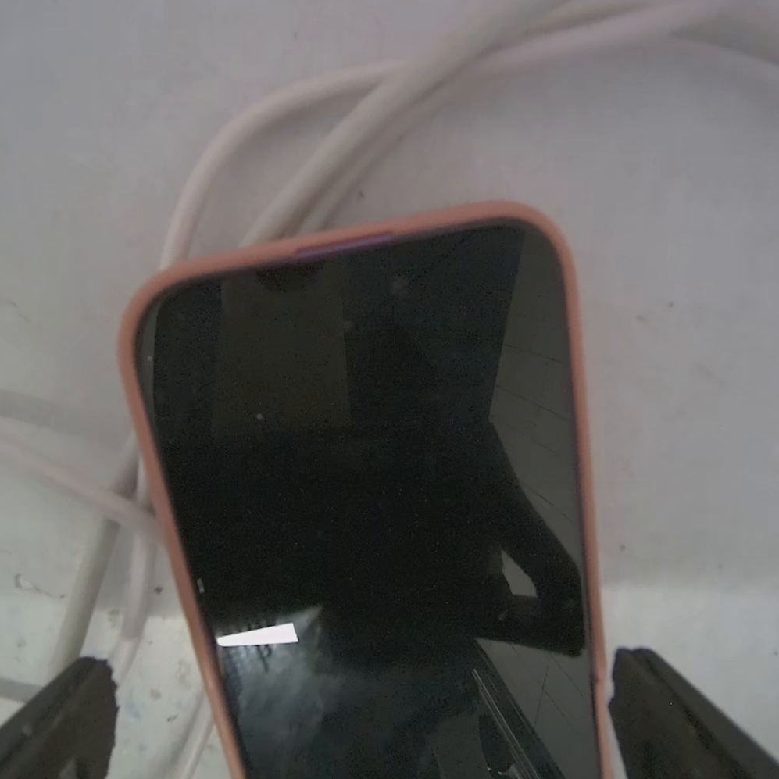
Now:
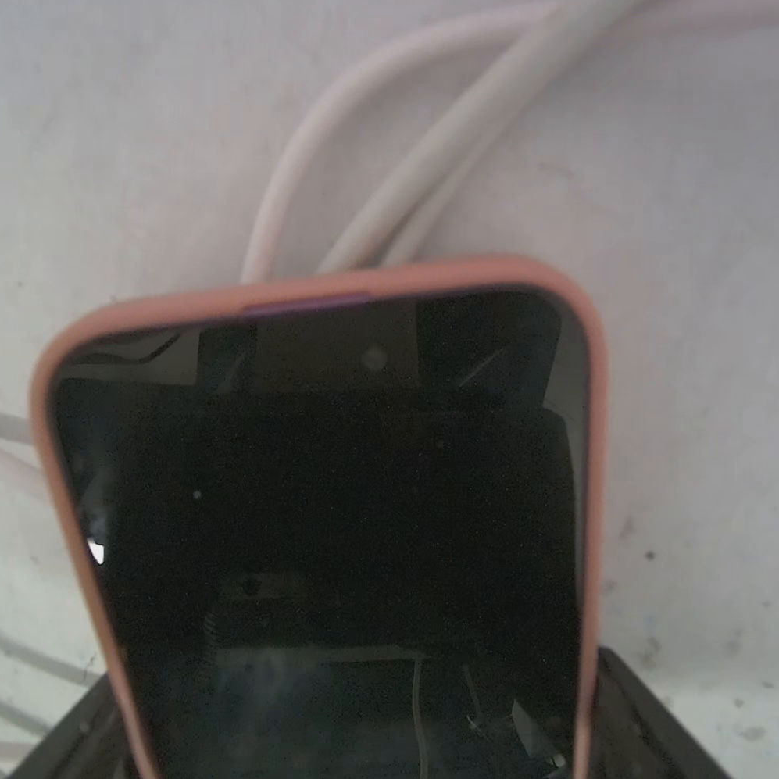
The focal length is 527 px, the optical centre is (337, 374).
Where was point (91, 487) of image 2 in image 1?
moved
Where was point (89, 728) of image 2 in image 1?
on the gripper
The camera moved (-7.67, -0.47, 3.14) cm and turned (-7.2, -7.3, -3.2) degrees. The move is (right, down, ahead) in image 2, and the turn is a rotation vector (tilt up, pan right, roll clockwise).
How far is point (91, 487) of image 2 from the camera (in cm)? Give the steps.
Same point in image 1: it moved, so can't triangulate
Estimated depth ≈ 6.6 cm
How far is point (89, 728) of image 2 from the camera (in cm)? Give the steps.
Same point in image 1: it moves with the camera, so can't triangulate
Estimated depth ≈ 7.3 cm
